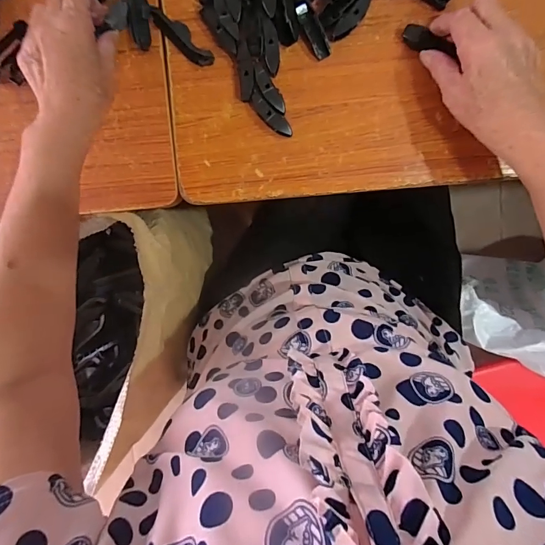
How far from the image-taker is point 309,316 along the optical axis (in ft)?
1.204

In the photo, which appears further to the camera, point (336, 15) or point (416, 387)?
point (336, 15)

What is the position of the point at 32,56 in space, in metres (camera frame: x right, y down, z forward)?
(-0.199, -0.179, 0.292)

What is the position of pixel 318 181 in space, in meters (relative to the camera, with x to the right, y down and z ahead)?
(0.045, -0.093, 0.374)

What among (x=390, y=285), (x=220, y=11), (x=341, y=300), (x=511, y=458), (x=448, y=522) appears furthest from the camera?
(x=390, y=285)

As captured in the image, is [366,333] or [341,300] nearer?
[366,333]

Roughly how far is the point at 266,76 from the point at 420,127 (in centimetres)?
15.6

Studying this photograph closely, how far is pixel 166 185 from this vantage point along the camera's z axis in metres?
0.381

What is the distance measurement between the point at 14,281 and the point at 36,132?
120 millimetres

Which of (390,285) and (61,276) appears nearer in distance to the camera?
(61,276)

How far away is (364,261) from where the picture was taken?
0.485 meters

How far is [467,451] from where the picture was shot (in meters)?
0.253

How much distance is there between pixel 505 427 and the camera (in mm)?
299

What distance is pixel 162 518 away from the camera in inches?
9.23

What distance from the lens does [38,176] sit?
0.288 m

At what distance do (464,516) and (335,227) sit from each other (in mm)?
347

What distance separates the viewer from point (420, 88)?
1.157 feet

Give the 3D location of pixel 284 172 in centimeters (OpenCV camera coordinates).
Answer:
(1.2, -10.2, 37.5)

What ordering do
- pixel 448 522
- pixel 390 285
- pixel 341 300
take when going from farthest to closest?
pixel 390 285, pixel 341 300, pixel 448 522

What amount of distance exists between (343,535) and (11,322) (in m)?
0.256

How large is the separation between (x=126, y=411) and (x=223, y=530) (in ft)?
0.675

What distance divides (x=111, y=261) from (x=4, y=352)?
207 mm

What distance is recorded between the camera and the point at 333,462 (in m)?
0.227
